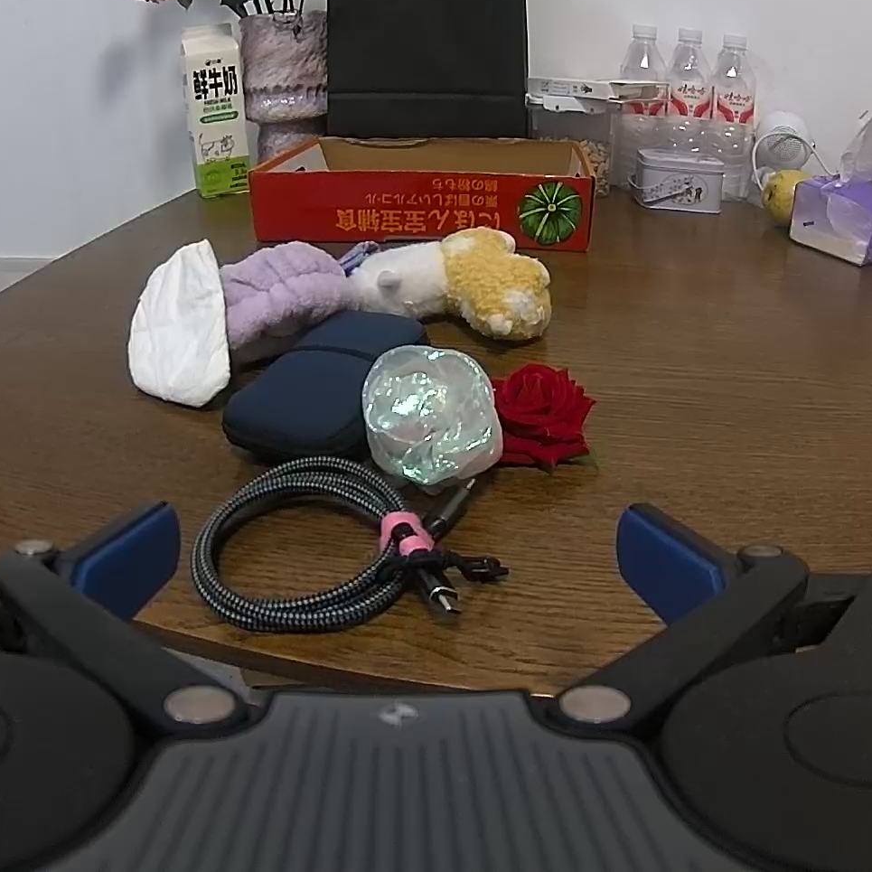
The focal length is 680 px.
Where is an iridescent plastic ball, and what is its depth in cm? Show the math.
Location: (431, 412)
Edges: (413, 345), (446, 487)
Apparent size = √((446 − 413)² + (487 − 345)²) = 146 px
Actual size ≈ 6.0 cm
Distance from the camera = focal length × actual size ÷ apparent size = 680 × 6.0 ÷ 146 = 27.9 cm
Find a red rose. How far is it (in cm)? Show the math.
Location: (541, 412)
Edges: (539, 363), (552, 468)
Apparent size = √((552 − 539)² + (468 − 363)²) = 106 px
Actual size ≈ 5.1 cm
Distance from the camera = focal length × actual size ÷ apparent size = 680 × 5.1 ÷ 106 = 32.7 cm
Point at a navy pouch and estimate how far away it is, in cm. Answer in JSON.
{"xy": [314, 389], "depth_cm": 32.5}
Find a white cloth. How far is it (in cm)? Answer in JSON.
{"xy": [178, 335], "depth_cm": 38.0}
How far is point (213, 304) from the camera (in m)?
0.377
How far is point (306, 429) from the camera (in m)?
0.300
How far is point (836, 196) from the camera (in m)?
0.575
